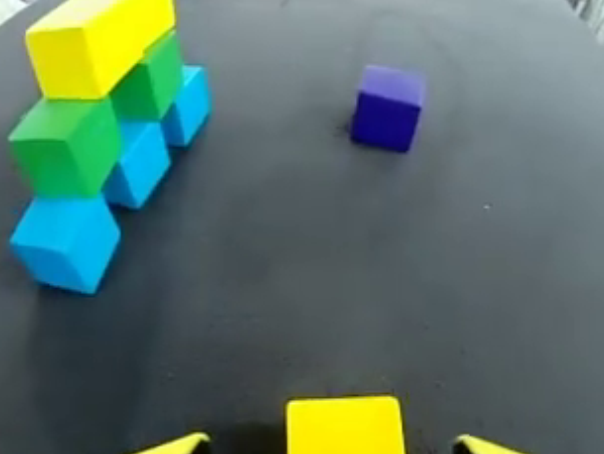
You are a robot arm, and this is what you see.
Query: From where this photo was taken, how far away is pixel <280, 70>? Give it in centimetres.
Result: The depth of pixel <280, 70> is 25.6 centimetres.
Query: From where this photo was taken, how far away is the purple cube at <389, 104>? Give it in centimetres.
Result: The depth of the purple cube at <389, 104> is 19.0 centimetres.
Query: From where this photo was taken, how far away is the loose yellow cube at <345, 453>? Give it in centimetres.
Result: The depth of the loose yellow cube at <345, 453> is 9.1 centimetres.
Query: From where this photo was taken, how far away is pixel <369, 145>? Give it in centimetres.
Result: The depth of pixel <369, 145> is 21.1 centimetres.
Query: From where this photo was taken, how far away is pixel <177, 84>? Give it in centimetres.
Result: The depth of pixel <177, 84> is 17.8 centimetres.
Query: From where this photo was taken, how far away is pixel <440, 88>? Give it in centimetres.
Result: The depth of pixel <440, 88> is 25.4 centimetres.
